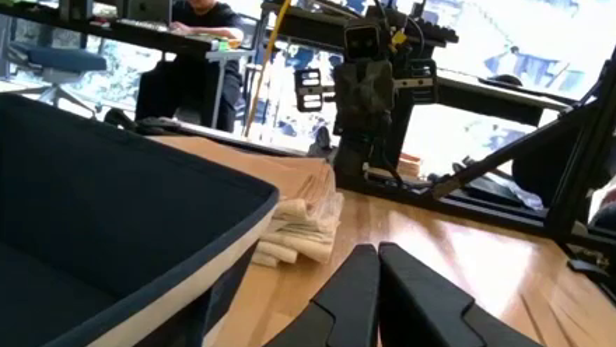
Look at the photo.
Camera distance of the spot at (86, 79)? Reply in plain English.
Along the camera's viewing axis, the spot at (86, 79) is 304.9 cm out.

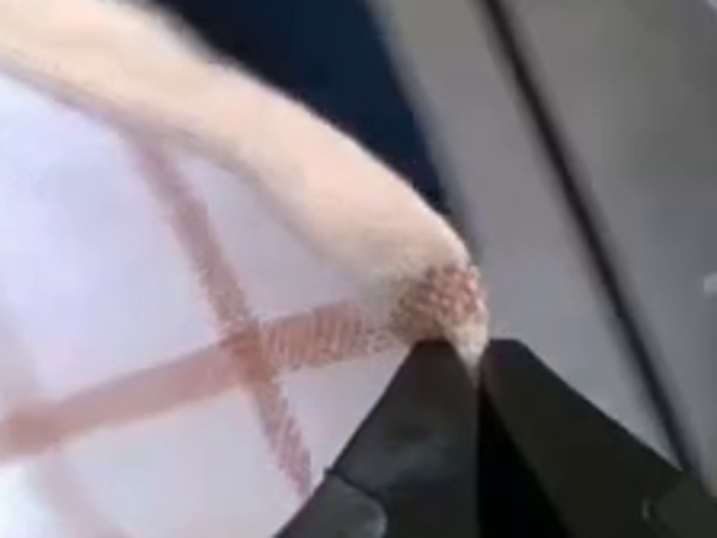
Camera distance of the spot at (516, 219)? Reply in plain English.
Along the camera's viewing axis, the spot at (516, 219) is 167.1 cm out.

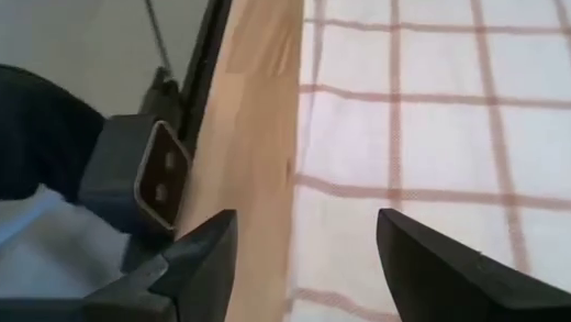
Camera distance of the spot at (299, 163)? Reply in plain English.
Along the camera's viewing axis, the spot at (299, 163) is 19.8 cm out.

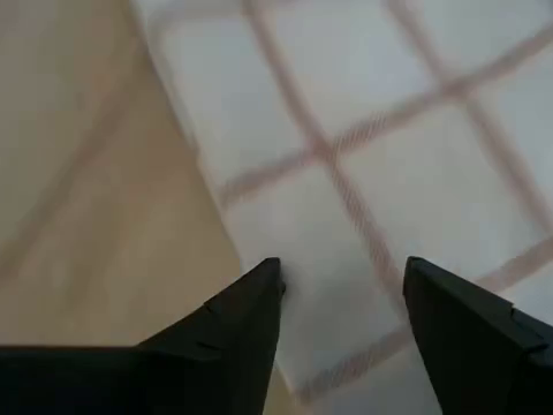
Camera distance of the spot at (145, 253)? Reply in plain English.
Along the camera's viewing axis, the spot at (145, 253) is 13.9 cm out.

